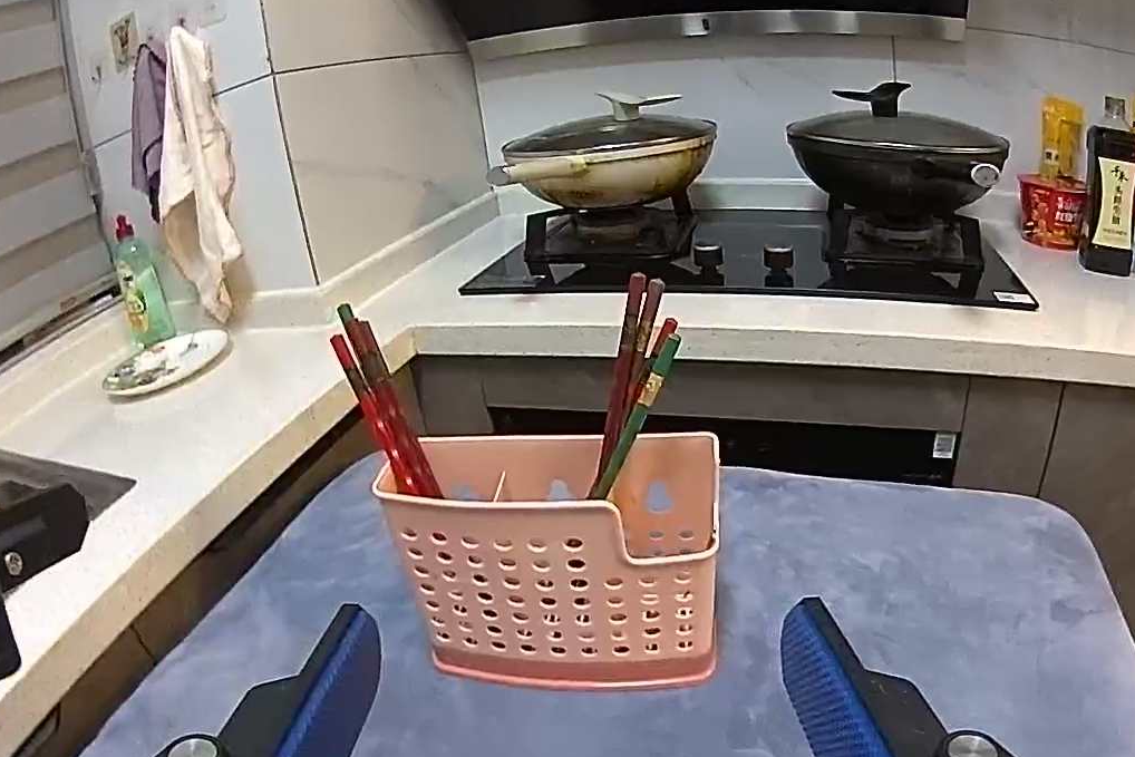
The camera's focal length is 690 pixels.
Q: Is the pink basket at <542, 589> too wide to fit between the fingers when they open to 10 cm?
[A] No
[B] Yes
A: B
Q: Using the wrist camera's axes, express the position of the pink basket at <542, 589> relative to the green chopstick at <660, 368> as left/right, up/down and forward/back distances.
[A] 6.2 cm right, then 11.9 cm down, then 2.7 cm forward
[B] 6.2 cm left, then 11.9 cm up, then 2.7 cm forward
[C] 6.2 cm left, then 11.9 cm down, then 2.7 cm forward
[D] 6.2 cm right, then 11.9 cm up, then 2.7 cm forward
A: C
